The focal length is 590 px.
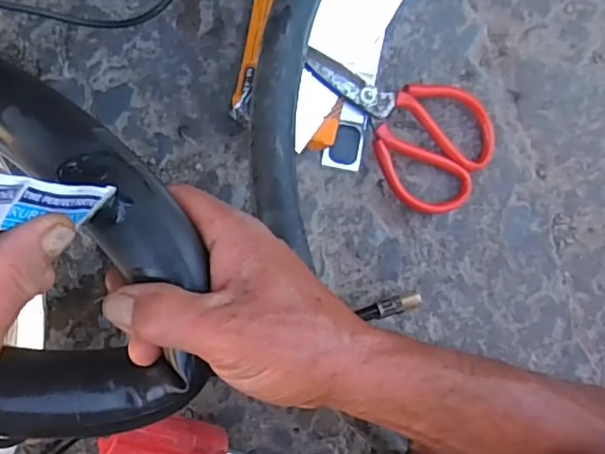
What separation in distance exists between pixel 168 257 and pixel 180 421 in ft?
0.723

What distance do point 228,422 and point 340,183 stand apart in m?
0.214

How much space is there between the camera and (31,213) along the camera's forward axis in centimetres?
21.8

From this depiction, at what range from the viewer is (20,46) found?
0.428 metres

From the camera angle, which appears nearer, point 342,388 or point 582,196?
point 342,388

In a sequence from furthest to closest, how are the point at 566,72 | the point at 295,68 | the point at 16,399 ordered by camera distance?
the point at 566,72 → the point at 295,68 → the point at 16,399

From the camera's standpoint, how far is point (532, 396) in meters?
0.274

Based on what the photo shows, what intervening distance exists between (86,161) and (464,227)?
34.2 cm

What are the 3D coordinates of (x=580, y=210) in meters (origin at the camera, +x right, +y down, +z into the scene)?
(0.243, -0.015, 0.536)

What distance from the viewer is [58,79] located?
0.431m

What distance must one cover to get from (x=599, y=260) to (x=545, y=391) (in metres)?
0.308

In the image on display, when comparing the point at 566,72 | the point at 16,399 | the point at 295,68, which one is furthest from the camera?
the point at 566,72

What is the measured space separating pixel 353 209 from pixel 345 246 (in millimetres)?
31

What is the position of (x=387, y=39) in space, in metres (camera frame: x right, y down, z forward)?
(0.068, -0.152, 0.483)

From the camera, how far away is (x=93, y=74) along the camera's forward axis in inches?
17.20

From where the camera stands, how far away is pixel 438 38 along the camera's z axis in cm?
49.5

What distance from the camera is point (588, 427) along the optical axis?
0.899 feet

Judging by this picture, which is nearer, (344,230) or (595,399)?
(595,399)

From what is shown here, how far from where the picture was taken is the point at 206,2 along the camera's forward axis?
45.2cm

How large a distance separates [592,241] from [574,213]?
0.030 m

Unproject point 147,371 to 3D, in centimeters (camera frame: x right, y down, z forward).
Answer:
(-7.3, 6.8, 27.2)

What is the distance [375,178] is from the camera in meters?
0.493

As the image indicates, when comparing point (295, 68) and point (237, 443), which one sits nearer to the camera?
point (295, 68)
